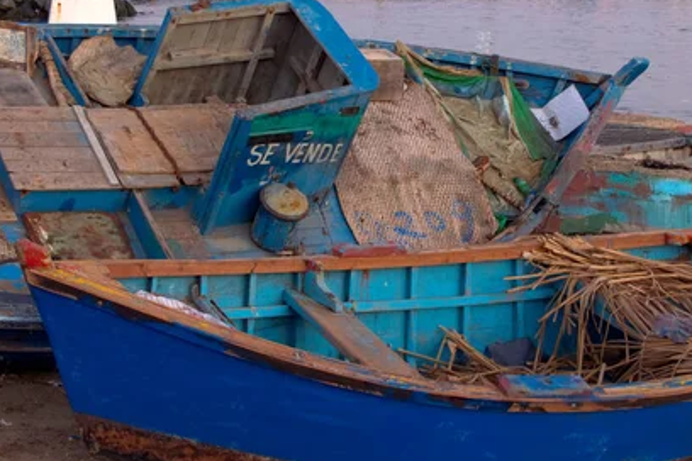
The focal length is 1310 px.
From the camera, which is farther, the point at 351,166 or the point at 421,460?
the point at 351,166

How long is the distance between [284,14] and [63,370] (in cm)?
445

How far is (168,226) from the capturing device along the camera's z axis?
8265mm

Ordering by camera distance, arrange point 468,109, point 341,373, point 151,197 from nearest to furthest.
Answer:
point 341,373 < point 151,197 < point 468,109

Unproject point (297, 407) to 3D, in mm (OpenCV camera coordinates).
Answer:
(-208, 764, 5656)

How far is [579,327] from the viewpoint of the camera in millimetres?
7062

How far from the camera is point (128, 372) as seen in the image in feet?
18.7

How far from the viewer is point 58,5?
619 inches

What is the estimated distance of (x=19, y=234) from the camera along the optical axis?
7.95 metres

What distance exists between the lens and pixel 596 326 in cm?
729

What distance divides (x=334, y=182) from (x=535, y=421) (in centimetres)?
331

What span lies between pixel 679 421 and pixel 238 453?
2.10m

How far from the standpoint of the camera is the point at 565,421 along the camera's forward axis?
19.4ft

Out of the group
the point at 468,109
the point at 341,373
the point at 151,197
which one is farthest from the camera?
the point at 468,109

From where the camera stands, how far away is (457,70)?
10.2 metres

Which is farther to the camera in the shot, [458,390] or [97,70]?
[97,70]

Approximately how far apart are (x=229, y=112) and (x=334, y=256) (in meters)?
2.68

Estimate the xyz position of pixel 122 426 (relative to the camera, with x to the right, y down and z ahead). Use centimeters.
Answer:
(-99, 87, 585)

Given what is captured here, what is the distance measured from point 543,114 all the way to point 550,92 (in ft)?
0.94

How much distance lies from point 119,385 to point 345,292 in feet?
5.13

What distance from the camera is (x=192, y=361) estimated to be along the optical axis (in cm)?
560

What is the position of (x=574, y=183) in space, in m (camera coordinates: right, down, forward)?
(1.71, -0.35, 9.72)
